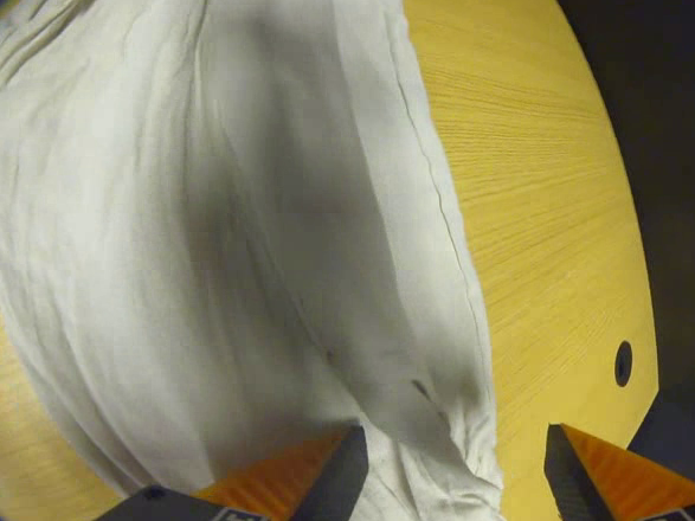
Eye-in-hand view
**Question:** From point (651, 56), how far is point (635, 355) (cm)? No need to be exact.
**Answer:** 43 cm

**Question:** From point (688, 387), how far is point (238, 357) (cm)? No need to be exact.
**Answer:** 63 cm

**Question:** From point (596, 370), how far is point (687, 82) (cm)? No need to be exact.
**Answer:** 39 cm

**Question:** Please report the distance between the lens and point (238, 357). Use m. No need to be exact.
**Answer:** 0.12 m from the camera.

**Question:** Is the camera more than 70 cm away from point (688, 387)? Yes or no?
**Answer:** no

